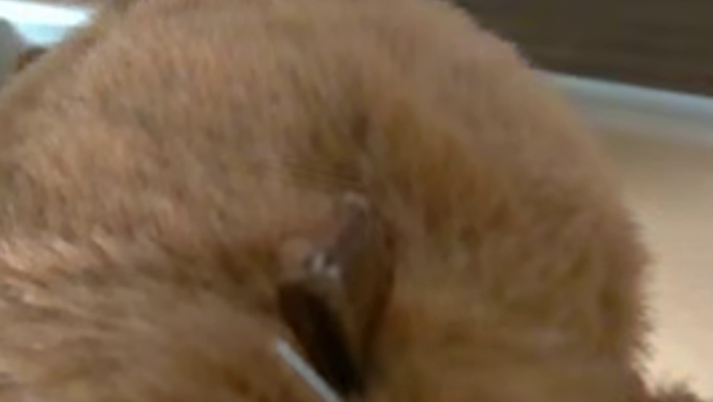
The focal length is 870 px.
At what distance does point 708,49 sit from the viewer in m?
0.220

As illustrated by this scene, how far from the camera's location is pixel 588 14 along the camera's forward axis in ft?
0.719

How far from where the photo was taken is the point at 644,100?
0.218 m

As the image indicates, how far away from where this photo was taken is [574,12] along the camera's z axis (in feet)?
0.719

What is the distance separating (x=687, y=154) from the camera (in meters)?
0.218

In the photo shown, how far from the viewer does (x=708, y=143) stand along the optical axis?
21.9 centimetres
